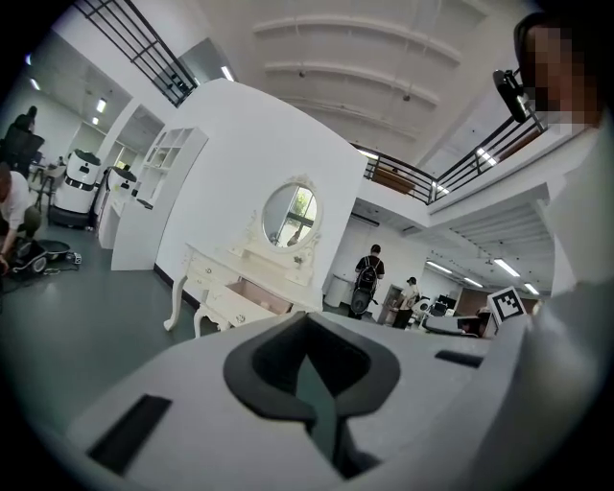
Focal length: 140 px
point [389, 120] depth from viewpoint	367 cm
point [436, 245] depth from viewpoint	365 cm
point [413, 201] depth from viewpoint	265 cm
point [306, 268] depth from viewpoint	111 cm
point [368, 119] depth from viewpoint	392 cm
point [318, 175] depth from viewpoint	122 cm
